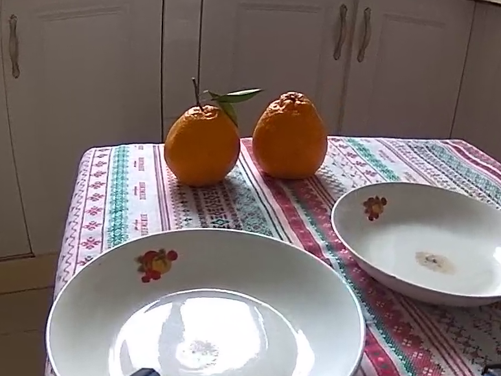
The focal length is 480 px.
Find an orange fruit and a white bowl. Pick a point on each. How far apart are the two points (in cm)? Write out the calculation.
Orange fruit: at (289, 138), depth: about 48.6 cm
White bowl: at (433, 243), depth: about 44.4 cm
Offset in the image plane: about 17.5 cm
Depth offset = 48.6 - 44.4 = 4.2 cm
Straight-line distance = sqrt(offset in the image plane^2 + depth offset^2) = sqrt(17.5^2 + 4.2^2) = 18.0 cm
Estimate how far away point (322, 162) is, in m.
0.52
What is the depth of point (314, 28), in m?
1.08
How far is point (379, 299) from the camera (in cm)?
36.0
